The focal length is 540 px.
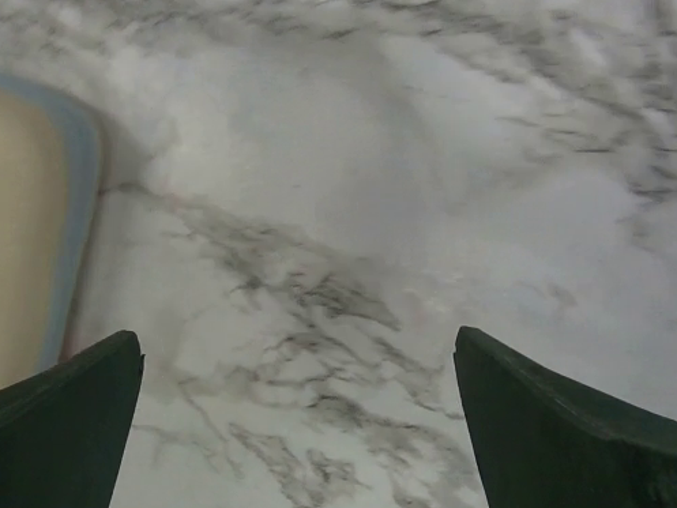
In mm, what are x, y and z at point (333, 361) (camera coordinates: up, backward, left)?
(-49, -242, 3)

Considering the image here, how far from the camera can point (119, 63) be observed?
21.5 cm

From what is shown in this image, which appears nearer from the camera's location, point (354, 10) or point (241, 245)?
point (354, 10)

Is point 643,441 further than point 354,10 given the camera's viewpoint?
No

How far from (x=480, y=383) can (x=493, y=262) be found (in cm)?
10.2

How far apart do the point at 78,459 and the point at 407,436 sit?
6.81 inches

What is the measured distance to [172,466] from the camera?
27.5 cm

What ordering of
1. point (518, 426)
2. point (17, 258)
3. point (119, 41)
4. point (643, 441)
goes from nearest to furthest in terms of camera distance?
point (643, 441), point (518, 426), point (17, 258), point (119, 41)

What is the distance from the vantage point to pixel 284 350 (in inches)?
9.61

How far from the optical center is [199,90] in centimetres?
21.4

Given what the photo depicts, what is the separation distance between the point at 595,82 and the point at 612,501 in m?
0.165

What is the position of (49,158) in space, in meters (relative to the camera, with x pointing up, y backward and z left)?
(0.034, -0.185, 0.102)

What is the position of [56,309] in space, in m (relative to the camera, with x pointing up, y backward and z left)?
(-0.023, -0.217, 0.118)

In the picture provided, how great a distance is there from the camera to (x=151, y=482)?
11.04 inches

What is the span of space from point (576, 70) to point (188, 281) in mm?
177

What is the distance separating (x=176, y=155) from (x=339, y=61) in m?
0.078

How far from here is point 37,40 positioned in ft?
0.710

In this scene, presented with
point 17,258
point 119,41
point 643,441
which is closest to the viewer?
point 643,441

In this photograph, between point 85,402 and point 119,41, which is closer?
point 85,402

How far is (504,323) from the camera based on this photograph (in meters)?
0.225

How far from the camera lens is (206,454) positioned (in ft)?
0.883

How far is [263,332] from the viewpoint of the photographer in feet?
0.797

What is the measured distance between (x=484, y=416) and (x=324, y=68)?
14.1 cm
